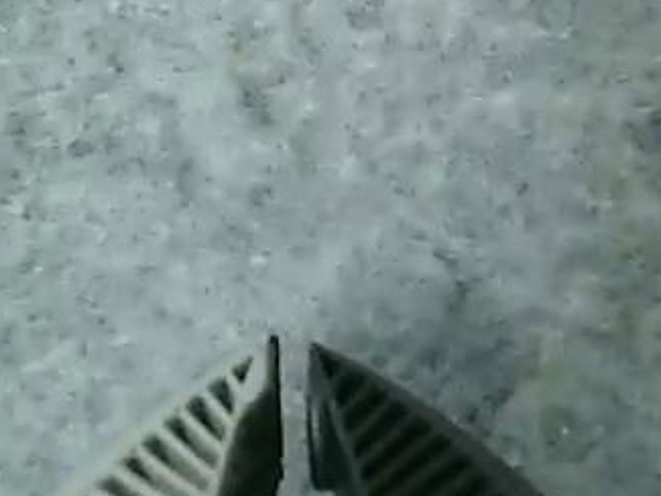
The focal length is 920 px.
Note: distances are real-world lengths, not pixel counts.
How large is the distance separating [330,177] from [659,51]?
0.062 m

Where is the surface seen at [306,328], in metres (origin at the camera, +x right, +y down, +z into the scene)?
(-0.004, 0.014, 0.155)

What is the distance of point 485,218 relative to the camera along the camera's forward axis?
0.156 meters

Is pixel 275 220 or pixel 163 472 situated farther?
pixel 275 220

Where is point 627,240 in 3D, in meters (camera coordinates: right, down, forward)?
(0.050, -0.001, 0.153)

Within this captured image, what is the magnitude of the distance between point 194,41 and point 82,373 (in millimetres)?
61

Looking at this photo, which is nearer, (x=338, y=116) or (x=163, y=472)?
(x=163, y=472)

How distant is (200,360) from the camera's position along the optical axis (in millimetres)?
156

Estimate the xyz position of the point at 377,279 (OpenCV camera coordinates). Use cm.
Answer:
(0.8, 0.5, 15.5)

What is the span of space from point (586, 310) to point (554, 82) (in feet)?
0.132

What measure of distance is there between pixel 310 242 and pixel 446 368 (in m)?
0.032

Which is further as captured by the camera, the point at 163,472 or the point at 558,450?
the point at 558,450

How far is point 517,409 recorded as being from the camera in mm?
150

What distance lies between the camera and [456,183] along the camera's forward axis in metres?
0.157

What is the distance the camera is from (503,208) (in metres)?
0.156

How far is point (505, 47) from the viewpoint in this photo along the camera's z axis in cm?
16.0

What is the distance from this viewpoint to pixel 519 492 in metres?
0.095

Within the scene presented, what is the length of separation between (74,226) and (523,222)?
7.8 centimetres

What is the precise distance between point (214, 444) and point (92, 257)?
0.064 meters

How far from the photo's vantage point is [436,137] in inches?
6.24

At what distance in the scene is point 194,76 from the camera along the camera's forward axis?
164 millimetres
